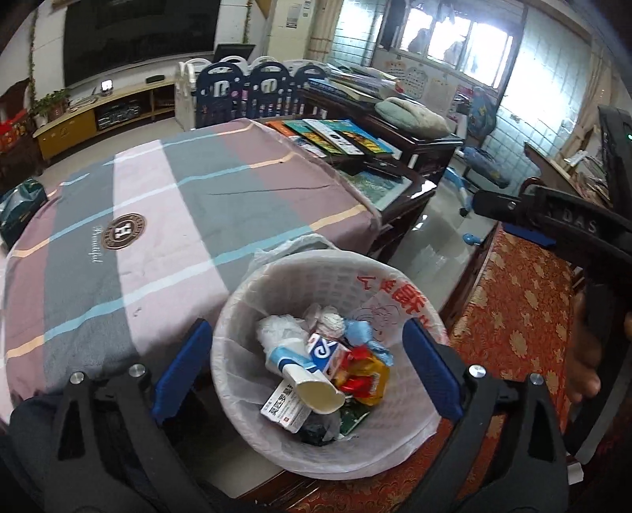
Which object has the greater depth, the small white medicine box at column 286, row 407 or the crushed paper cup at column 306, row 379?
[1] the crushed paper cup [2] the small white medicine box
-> 2
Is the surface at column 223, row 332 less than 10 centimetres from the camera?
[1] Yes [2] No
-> 2
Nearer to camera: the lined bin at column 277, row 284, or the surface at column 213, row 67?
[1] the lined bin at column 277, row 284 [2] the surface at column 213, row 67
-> 1
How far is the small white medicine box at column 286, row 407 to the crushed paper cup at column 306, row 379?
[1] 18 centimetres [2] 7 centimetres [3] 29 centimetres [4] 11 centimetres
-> 2
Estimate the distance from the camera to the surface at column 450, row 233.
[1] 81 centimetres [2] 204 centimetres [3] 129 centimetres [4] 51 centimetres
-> 3
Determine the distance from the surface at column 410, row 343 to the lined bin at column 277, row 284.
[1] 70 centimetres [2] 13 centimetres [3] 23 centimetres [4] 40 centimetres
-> 3
